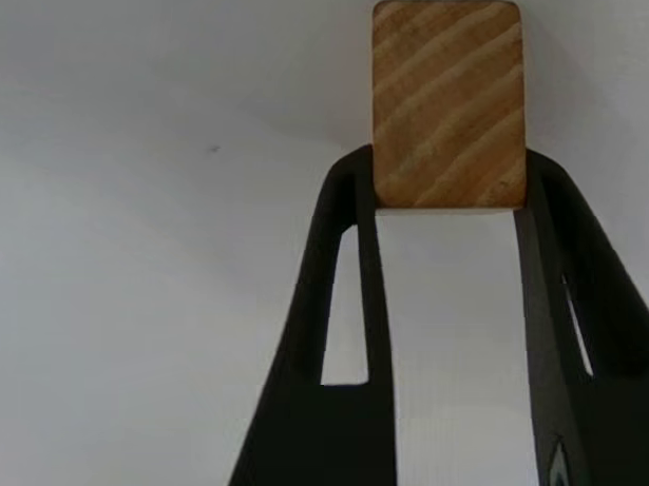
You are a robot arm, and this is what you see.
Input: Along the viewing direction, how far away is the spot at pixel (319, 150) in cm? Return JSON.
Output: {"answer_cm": 13.6}
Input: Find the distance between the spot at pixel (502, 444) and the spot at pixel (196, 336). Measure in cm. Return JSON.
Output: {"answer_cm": 10.0}
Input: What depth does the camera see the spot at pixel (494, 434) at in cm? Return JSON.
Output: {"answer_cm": 20.6}
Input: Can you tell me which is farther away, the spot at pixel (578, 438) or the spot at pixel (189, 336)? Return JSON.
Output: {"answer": "spot at pixel (189, 336)"}
